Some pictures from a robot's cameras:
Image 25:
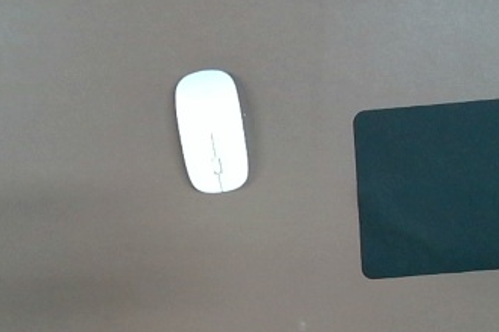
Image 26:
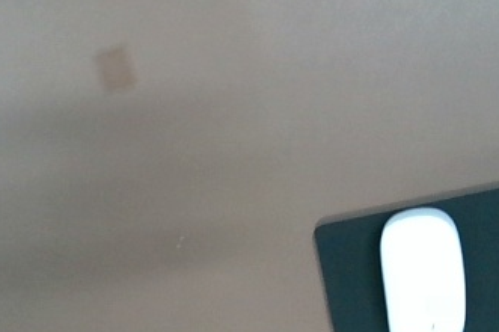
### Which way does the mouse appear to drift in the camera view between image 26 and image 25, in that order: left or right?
Left

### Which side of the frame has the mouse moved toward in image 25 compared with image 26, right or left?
Left

